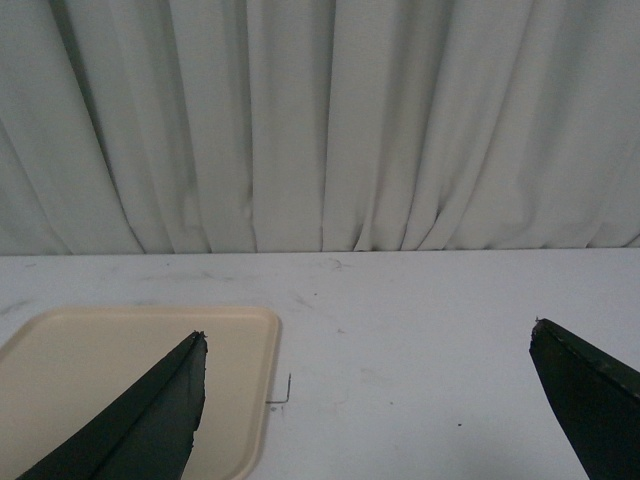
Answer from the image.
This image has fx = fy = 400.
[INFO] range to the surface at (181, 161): 51.1 centimetres
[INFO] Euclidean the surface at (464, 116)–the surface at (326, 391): 34.9 centimetres
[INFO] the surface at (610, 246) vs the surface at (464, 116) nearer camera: the surface at (464, 116)
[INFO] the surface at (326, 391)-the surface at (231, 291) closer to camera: the surface at (326, 391)
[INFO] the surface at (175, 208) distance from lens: 54.7 centimetres
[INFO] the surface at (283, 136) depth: 49.4 centimetres
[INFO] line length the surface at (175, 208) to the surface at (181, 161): 7.1 centimetres
